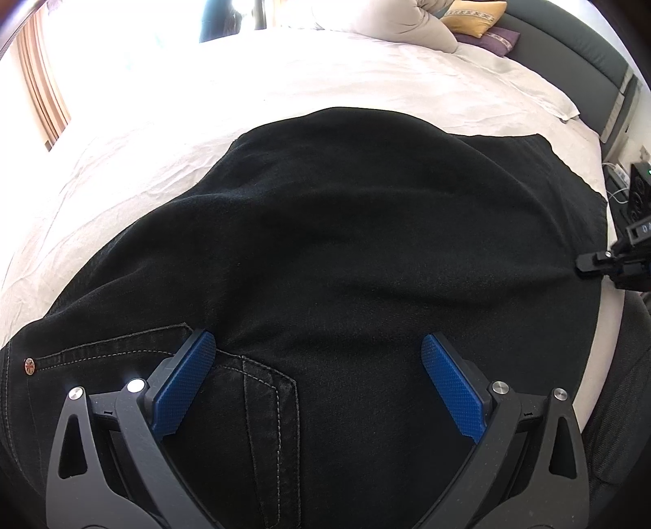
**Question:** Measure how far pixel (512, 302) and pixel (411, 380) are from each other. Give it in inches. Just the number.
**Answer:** 3.9

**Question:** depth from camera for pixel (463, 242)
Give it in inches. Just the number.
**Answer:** 6.1

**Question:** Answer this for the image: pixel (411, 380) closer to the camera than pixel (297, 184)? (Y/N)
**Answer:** Y.

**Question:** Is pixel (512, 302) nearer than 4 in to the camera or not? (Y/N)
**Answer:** N.

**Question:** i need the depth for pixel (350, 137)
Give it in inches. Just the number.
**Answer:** 6.3

